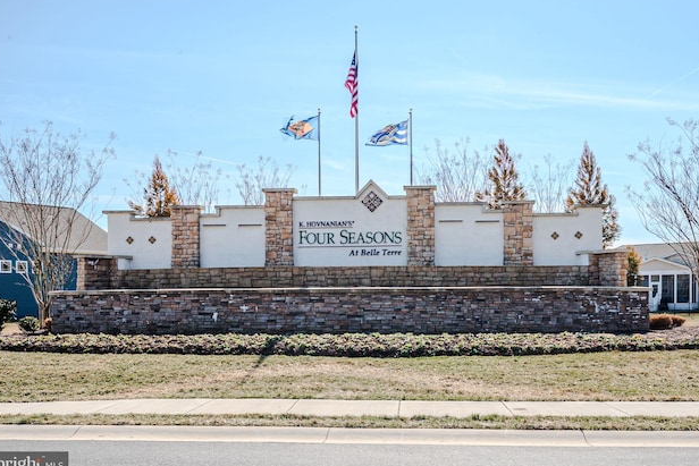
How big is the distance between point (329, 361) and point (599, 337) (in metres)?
6.68

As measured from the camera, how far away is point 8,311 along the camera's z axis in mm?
21752

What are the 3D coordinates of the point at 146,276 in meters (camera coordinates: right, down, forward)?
(-6.48, 1.38, 21.23)

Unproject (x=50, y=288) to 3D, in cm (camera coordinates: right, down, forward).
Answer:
(-974, 181, 2164)

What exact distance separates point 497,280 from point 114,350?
11.1 metres

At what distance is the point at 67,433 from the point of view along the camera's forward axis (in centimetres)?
886

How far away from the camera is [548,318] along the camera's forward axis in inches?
686

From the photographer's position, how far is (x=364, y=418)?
9.15m

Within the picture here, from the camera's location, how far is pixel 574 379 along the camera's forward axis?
12.0 metres

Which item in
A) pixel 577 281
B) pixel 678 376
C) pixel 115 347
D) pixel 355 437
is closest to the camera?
pixel 355 437

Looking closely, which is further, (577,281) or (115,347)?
(577,281)

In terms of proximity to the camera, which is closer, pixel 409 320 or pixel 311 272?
pixel 409 320

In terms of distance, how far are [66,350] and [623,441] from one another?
12.9 m

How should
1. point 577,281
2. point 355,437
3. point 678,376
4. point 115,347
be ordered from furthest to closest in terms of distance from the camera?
point 577,281 > point 115,347 > point 678,376 > point 355,437

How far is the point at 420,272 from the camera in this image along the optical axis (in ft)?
66.5

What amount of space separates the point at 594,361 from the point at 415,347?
3735 mm

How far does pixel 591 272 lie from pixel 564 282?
0.92m

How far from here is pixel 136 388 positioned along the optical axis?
39.2ft

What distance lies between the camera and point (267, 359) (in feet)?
46.8

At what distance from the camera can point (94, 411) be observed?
10.0m

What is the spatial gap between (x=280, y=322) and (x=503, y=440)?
10056 millimetres

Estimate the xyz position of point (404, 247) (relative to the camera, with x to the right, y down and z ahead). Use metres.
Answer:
(1.71, 0.46, 20.52)

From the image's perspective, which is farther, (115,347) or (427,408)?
(115,347)
